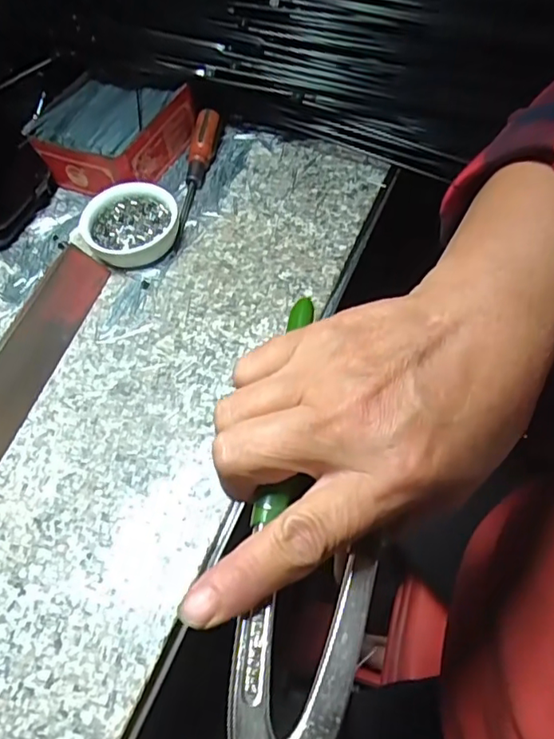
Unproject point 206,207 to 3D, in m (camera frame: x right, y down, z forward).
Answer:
(-0.058, -0.134, 0.475)

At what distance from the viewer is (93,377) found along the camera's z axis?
38.8 cm

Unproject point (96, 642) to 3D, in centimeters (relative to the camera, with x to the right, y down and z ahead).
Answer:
(-9.3, 14.0, 29.5)

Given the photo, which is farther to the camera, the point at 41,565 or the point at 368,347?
the point at 41,565

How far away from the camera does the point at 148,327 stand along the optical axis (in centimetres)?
40.8

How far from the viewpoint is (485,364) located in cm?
20.1

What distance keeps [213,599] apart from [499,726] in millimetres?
219

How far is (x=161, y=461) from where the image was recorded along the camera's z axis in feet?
1.144

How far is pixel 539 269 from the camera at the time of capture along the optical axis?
21.8cm

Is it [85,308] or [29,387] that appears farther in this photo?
[85,308]

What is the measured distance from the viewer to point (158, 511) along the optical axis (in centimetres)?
33.1

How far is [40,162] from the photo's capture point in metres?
0.475

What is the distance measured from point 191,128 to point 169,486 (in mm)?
330

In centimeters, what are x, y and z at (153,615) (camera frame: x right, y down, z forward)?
(-6.5, 12.9, 30.0)

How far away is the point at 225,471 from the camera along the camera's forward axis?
189mm

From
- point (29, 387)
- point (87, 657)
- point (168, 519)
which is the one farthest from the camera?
point (29, 387)

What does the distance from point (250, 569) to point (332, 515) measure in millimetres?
30

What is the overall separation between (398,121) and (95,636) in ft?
1.407

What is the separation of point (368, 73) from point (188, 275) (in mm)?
231

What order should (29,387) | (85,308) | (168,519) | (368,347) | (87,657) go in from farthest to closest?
(85,308)
(29,387)
(168,519)
(87,657)
(368,347)

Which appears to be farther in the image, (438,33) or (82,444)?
(438,33)

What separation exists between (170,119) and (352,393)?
15.26 inches

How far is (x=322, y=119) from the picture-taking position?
48.8cm
